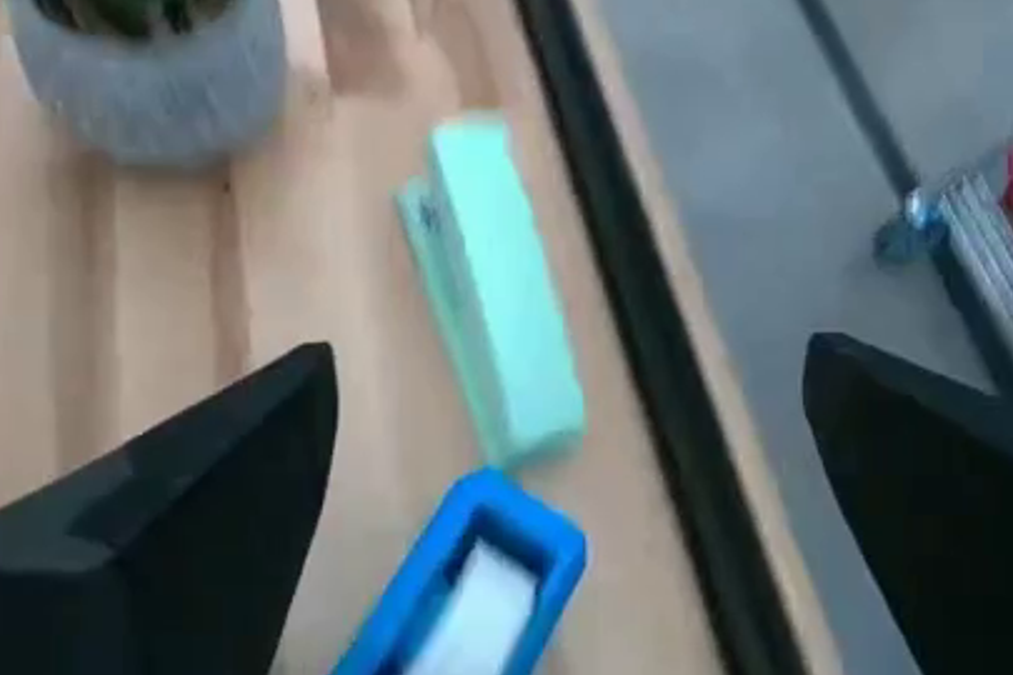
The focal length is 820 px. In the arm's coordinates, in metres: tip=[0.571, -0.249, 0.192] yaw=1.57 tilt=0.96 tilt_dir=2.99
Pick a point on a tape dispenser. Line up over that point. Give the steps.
Tape dispenser: at (451, 593)
Where the gripper would land: (433, 588)
Error right in the picture ≈ 0.005 m
Error up in the picture ≈ 0.000 m
Picture right, in the arm's axes = (cos(yaw), sin(yaw)) = (cos(1.57), sin(1.57)) = (0.001, 1.000)
Picture up, in the arm's axes = (-sin(yaw), cos(yaw)) = (-1.000, 0.001)
Move = error right * picture right + error up * picture up = 0.005 * (0.001, 1.000) + 0.000 * (-1.000, 0.001) = (0.000, 0.005) m
Target = tip + move = (0.571, -0.249) + (0.000, 0.005) = (0.571, -0.244) m
Distance to move = sqrt(0.000^2 + 0.005^2) = 0.005 m
Already lined up (within 0.02 m)? 0.005 < 0.02, so yes
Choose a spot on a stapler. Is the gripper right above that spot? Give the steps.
Stapler: at (503, 318)
Where the gripper would land: (433, 588)
Error right in the picture ≈ 0.020 m
Error up in the picture ≈ 0.089 m
Picture right, in the arm's axes = (cos(yaw), sin(yaw)) = (cos(1.57), sin(1.57)) = (0.001, 1.000)
Picture up, in the arm's axes = (-sin(yaw), cos(yaw)) = (-1.000, 0.001)
Move = error right * picture right + error up * picture up = 0.020 * (0.001, 1.000) + 0.089 * (-1.000, 0.001) = (-0.089, 0.020) m
Target = tip + move = (0.571, -0.249) + (-0.089, 0.020) = (0.482, -0.229) m
Distance to move = sqrt((-0.089)^2 + 0.020^2) = 0.091 m
Lined up (within 0.02 m)? 0.091 >= 0.02, so no
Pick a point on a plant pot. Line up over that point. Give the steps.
Plant pot: at (151, 66)
Where the gripper would land: (433, 588)
Error right in the picture ≈ -0.110 m
Error up in the picture ≈ 0.164 m
Picture right, in the arm's axes = (cos(yaw), sin(yaw)) = (cos(1.57), sin(1.57)) = (0.001, 1.000)
Picture up, in the arm's axes = (-sin(yaw), cos(yaw)) = (-1.000, 0.001)
Move = error right * picture right + error up * picture up = -0.110 * (0.001, 1.000) + 0.164 * (-1.000, 0.001) = (-0.164, -0.110) m
Target = tip + move = (0.571, -0.249) + (-0.164, -0.110) = (0.407, -0.359) m
Distance to move = sqrt((-0.164)^2 + (-0.110)^2) = 0.197 m
Already lined up (within 0.02 m)? 0.197 >= 0.02, so no
